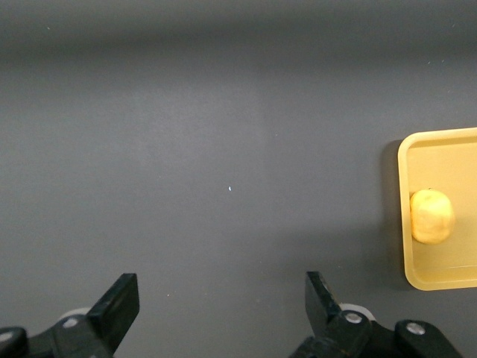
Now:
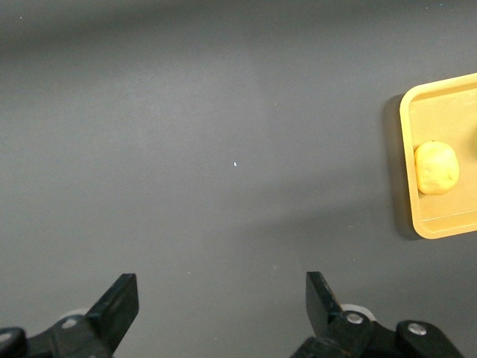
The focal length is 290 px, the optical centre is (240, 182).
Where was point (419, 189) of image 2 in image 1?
[413, 236]
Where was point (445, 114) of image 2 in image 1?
[443, 164]
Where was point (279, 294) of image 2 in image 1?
[259, 330]
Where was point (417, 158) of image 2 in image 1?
[413, 204]
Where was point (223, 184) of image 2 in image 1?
[216, 207]
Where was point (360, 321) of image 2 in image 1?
on the gripper
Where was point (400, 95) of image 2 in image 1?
[399, 141]
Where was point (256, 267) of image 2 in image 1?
[239, 297]
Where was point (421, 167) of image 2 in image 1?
[416, 213]
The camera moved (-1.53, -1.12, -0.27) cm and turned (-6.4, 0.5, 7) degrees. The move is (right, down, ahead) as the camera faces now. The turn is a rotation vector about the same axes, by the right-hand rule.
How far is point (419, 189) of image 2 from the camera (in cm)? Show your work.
Match in image 1: (413, 236)
Lens distortion: small
With the camera's turn undone = (413, 236) rotated by (6.4, -0.5, -7) degrees = (411, 182)
Shift in x = 411 - 419 = -8 px, too small to triangulate
Depth ≈ 49.2 cm
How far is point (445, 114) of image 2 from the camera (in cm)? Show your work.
Match in image 1: (443, 164)
Lens distortion: small
With the camera's turn undone = (443, 164) rotated by (6.4, -0.5, -7) degrees = (437, 106)
Shift in x = 437 - 445 = -8 px, too small to triangulate
Depth ≈ 49.5 cm
